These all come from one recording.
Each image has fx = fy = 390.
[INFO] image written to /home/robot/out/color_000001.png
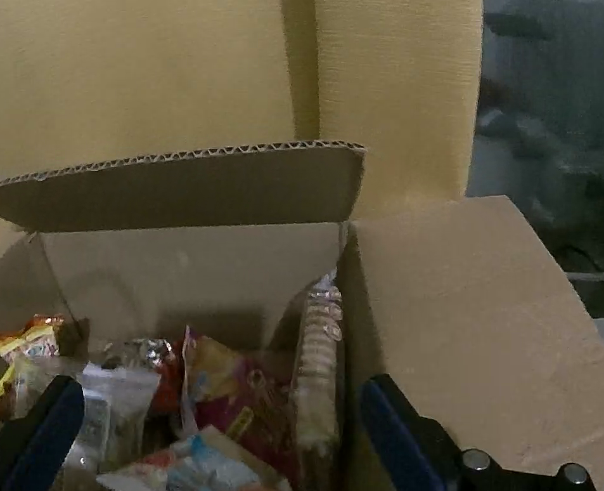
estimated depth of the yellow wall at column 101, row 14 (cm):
20.1
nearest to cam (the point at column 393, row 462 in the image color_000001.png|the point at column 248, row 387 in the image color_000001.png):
point at column 393, row 462 in the image color_000001.png
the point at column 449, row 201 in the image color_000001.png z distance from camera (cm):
25.5
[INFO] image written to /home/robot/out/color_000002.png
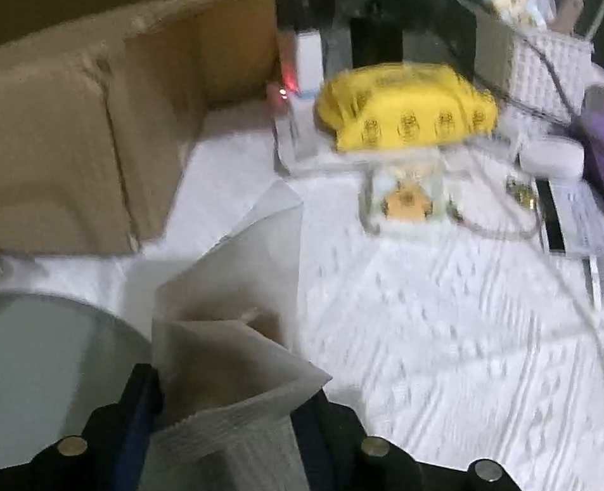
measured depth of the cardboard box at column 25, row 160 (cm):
16.7
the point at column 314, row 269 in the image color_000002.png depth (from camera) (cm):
21.6
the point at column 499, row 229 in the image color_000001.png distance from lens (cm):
22.1
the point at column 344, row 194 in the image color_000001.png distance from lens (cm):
22.6
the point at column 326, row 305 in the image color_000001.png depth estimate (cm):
24.4
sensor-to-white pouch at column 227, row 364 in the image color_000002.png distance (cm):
9.8
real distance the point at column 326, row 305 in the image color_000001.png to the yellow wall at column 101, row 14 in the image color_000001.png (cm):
24.3
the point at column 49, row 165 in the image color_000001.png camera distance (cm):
24.3
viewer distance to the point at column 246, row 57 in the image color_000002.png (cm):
36.0
